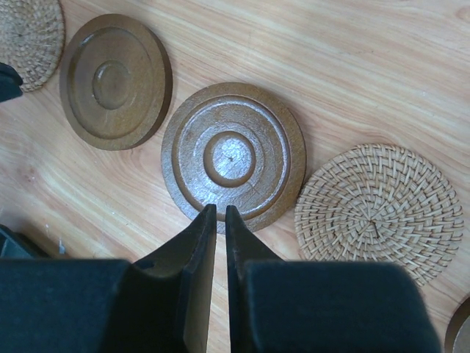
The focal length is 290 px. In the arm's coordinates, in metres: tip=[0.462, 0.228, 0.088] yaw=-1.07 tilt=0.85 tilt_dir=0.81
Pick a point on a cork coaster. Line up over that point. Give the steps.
Cork coaster: at (378, 209)
Where the gripper would land: (250, 196)
Offset right in the picture ≈ 0.083 m
Offset up in the picture ≈ -0.004 m
Picture right, in the arm's axes = (cos(yaw), sin(yaw)) = (cos(-1.07), sin(-1.07)) = (0.480, -0.877)
Picture up, in the arm's axes = (-sin(yaw), cos(yaw)) = (0.877, 0.480)
Move = offset right × picture right + offset up × picture up = 0.083 × (0.480, -0.877) + (-0.004) × (0.877, 0.480) = (0.036, -0.075) m
Target = tip + move = (0.462, 0.228) + (0.036, -0.075) = (0.498, 0.153) m
Distance to move = √(0.036² + (-0.075)²) = 0.083 m
Already lined up (within 0.02 m)? 0.083 ≥ 0.02, so no
